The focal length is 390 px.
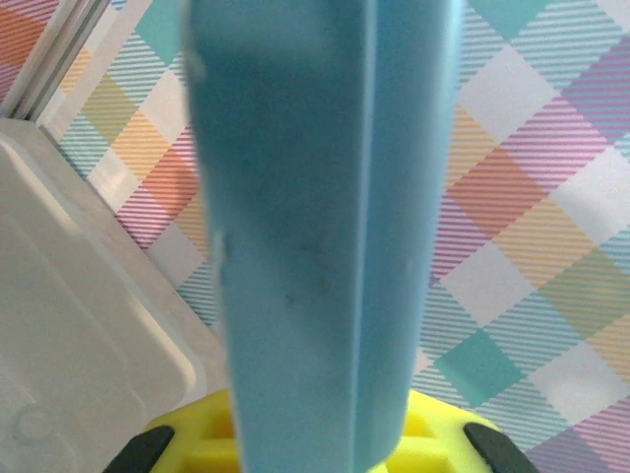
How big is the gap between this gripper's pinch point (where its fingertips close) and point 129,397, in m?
0.338

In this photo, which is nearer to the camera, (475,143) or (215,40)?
(215,40)

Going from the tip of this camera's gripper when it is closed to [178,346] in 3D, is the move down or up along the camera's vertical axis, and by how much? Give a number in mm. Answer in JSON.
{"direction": "down", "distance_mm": 63}

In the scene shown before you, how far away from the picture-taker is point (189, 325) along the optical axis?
626mm

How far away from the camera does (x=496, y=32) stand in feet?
1.566

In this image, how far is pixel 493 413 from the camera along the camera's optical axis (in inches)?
21.58

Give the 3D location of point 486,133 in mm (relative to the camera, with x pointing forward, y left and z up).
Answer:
(497, -228, 135)

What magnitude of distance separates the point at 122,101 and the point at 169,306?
1.164ft

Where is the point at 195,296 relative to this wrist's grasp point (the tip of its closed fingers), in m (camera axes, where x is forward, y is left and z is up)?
(0.569, 0.198, -0.065)

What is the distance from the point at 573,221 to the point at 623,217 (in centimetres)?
5.3

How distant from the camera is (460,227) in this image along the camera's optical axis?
0.524 metres

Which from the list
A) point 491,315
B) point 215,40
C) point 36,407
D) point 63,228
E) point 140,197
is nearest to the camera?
point 215,40

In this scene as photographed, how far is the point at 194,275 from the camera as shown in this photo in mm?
656

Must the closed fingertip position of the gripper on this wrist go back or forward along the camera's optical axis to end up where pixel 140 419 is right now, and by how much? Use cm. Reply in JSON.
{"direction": "forward", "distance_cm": 26.5}

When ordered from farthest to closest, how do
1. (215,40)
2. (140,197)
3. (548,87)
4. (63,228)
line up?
(140,197) > (548,87) > (63,228) > (215,40)

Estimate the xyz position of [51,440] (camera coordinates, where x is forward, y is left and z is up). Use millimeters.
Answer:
(378, 255, -200)

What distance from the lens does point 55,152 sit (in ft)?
2.225

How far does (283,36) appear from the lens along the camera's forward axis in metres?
0.042

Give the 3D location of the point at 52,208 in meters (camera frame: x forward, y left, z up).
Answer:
(0.358, 0.240, 0.027)

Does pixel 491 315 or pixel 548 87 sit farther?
pixel 491 315

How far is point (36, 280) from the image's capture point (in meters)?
0.374

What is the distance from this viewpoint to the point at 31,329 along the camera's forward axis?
1.275 feet

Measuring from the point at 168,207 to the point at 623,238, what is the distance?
65.2 cm

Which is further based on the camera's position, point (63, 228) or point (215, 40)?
point (63, 228)

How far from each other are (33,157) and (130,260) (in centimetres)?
23.3

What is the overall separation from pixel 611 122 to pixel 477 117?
0.491 ft

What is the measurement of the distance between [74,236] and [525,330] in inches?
21.65
